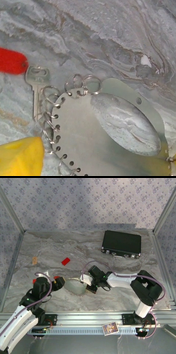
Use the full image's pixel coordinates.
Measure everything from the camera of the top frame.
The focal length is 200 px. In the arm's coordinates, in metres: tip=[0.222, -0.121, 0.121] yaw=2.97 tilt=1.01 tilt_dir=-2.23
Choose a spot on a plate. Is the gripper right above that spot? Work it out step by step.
Plate: pixel (100, 153)
Where the gripper would land: (40, 150)
Gap right in the picture ~ 0.063 m
Gap up in the picture ~ -0.002 m
Picture right, in the arm's axes = (cos(yaw), sin(yaw)) = (cos(2.97), sin(2.97)) = (-0.985, 0.171)
Picture up, in the arm's axes = (-sin(yaw), cos(yaw)) = (-0.171, -0.985)
Move = gap right * picture right + gap up * picture up = 0.063 * (-0.985, 0.171) + (-0.002) * (-0.171, -0.985) = (-0.062, 0.013) m
New position = tip + move = (0.222, -0.121) + (-0.062, 0.013) = (0.160, -0.108) m
Distance to move = sqrt((-0.062)**2 + 0.013**2) = 0.063 m
Lined up (within 0.02 m)? 0.063 >= 0.02, so no
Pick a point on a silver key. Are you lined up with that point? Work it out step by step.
Silver key: pixel (36, 84)
Where the gripper would land: (40, 150)
Gap right in the picture ~ -0.012 m
Gap up in the picture ~ 0.059 m
Picture right, in the arm's axes = (cos(yaw), sin(yaw)) = (cos(2.97), sin(2.97)) = (-0.985, 0.171)
Picture up, in the arm's axes = (-sin(yaw), cos(yaw)) = (-0.171, -0.985)
Move = gap right * picture right + gap up * picture up = -0.012 * (-0.985, 0.171) + 0.059 * (-0.171, -0.985) = (0.002, -0.060) m
New position = tip + move = (0.222, -0.121) + (0.002, -0.060) = (0.224, -0.181) m
Distance to move = sqrt(0.002**2 + (-0.060)**2) = 0.060 m
Lined up (within 0.02 m)? 0.060 >= 0.02, so no
